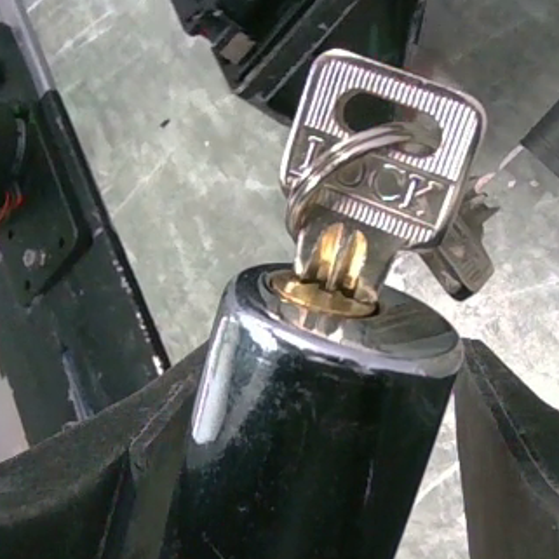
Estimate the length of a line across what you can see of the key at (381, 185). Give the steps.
Real span ≈ 2.8 cm
Edge pixels: (284, 153), (457, 211)
Span in pixels = √((457 − 284)² + (211 − 153)²) = 182 px
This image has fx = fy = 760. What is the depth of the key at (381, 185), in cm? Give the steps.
Distance from the camera = focal length × real span ÷ span in pixels = 760 × 2.8 ÷ 182 = 11.7 cm
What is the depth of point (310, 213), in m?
0.117
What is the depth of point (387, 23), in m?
0.246
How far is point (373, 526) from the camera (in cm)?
10.9
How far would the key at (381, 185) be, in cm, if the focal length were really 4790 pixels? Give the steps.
Distance from the camera = focal length × real span ÷ span in pixels = 4790 × 2.8 ÷ 182 = 73.7 cm
